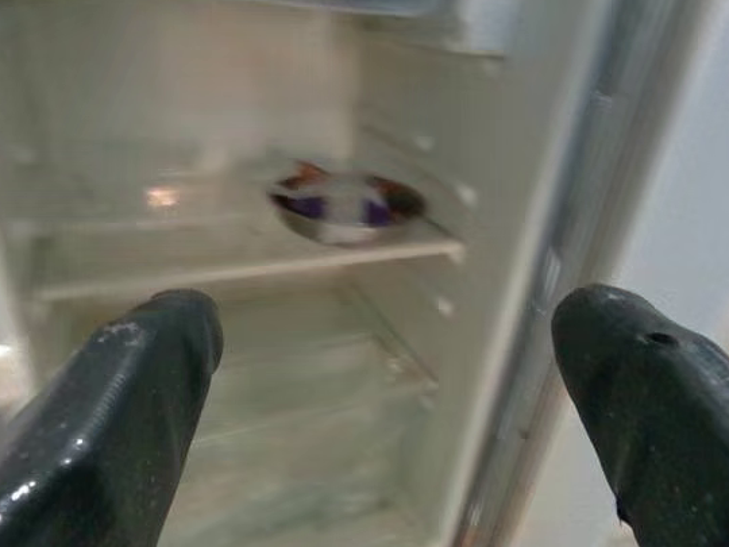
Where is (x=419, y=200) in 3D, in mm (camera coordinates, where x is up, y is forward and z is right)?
(72, 550, 54)

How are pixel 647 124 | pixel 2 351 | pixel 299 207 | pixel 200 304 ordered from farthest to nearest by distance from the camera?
pixel 299 207, pixel 647 124, pixel 2 351, pixel 200 304

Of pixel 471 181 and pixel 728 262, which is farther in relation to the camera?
pixel 471 181

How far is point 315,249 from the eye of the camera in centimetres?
47.3

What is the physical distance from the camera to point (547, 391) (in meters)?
0.498

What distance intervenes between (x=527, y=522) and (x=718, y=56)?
45.7 centimetres

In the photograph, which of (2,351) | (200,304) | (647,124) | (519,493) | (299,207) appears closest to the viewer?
(200,304)

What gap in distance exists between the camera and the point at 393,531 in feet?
2.318

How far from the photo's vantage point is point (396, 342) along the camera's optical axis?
0.666 metres

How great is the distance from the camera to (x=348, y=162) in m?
0.688

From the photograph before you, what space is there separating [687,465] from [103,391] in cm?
7.1

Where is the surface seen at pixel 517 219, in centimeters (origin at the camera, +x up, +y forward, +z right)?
(4.4, 44.9, 12.5)

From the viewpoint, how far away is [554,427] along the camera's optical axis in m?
0.498

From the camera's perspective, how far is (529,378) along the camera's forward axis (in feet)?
1.639

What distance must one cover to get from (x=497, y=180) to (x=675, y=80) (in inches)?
5.83

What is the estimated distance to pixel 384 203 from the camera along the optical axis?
520 mm

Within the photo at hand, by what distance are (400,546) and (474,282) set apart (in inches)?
15.39

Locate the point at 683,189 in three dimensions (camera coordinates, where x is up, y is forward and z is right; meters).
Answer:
(0.055, 0.359, 0.209)

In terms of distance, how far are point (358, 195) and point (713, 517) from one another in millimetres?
461

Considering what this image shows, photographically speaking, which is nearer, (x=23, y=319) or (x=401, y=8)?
(x=23, y=319)

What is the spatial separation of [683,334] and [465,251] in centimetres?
44.4

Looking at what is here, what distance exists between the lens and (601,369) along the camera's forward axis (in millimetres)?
86

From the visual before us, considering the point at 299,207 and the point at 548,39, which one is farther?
the point at 299,207
